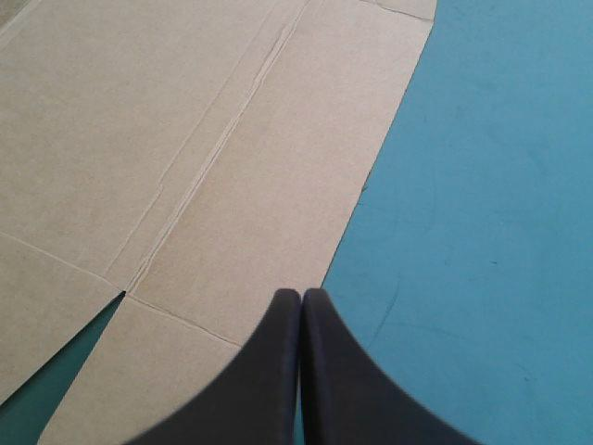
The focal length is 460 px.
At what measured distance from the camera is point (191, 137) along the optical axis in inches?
12.02

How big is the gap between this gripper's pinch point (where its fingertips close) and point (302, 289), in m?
0.14

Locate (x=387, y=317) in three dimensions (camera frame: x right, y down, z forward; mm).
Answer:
(51, 65, 256)

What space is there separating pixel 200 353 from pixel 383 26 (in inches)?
10.67

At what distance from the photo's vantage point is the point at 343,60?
0.34 m

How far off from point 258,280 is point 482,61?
23.3 cm

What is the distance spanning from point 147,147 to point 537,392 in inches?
10.52

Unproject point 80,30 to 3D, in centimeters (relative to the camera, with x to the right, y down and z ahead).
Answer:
(-16.1, -12.8, 34.6)

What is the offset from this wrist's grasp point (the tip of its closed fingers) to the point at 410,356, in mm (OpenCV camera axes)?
(61, 51, 124)

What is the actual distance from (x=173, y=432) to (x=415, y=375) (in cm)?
20.8

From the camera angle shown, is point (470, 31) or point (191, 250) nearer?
point (191, 250)

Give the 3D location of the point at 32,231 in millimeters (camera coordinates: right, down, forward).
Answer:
(-155, 18, 272)

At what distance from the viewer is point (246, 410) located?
6.8 centimetres

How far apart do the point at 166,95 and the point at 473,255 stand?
0.23 m

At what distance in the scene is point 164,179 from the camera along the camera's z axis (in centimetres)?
29.0

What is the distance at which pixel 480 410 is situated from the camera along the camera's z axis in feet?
0.77

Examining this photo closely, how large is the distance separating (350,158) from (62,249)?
0.602 ft

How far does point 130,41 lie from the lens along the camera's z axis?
13.45 inches

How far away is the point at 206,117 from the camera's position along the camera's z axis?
0.31 metres

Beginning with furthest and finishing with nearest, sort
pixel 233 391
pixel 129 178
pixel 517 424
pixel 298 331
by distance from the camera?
pixel 129 178
pixel 517 424
pixel 298 331
pixel 233 391

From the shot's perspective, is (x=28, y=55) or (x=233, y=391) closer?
(x=233, y=391)

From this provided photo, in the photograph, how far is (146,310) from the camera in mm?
253

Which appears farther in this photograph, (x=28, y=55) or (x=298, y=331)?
(x=28, y=55)

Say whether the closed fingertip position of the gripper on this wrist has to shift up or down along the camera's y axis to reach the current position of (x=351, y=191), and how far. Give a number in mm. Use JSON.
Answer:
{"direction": "up", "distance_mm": 38}

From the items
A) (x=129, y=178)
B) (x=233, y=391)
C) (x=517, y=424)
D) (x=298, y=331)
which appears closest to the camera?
(x=233, y=391)

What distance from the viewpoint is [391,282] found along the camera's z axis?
0.868 ft

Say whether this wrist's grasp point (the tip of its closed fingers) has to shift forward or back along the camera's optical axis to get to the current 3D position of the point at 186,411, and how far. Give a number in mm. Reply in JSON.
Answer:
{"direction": "back", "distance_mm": 55}
